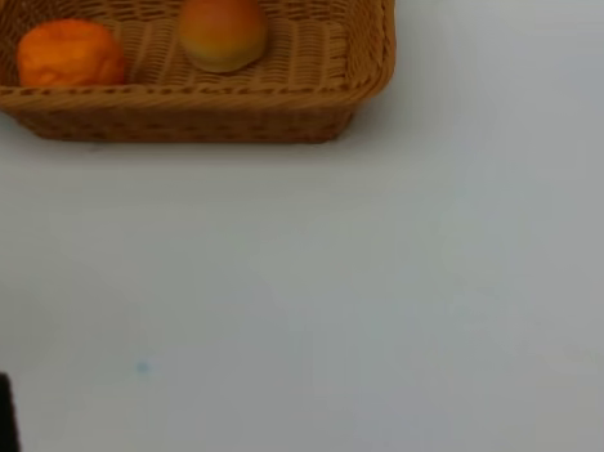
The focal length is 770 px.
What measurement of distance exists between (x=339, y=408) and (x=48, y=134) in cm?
28.9

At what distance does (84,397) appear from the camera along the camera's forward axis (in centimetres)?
42.0

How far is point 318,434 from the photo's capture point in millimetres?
398

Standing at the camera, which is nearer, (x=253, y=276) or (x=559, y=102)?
(x=253, y=276)

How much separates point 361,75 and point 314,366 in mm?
201

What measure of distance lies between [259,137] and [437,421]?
0.230 meters

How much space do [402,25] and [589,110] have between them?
6.51 inches

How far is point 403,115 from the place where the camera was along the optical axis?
0.557 m

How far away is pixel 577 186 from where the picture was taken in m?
0.502

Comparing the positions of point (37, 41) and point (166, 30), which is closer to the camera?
point (37, 41)

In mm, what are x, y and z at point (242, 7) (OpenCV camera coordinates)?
(-43, -160, 564)

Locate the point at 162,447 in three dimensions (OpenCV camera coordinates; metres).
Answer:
(-0.071, 0.113, 0.398)

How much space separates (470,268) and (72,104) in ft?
0.868

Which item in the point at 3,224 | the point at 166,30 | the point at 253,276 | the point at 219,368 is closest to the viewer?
the point at 219,368

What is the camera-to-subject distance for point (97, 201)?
51.6 centimetres

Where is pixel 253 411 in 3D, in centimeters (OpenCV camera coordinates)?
(-2.6, 9.7, 40.9)

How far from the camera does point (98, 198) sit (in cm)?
51.7

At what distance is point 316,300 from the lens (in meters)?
0.453

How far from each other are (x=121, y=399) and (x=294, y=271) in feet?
0.407

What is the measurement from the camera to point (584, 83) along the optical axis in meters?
0.569

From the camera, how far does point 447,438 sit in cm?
39.4

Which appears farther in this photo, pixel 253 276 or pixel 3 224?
pixel 3 224

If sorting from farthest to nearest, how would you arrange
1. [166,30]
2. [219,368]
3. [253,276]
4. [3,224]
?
[166,30] → [3,224] → [253,276] → [219,368]
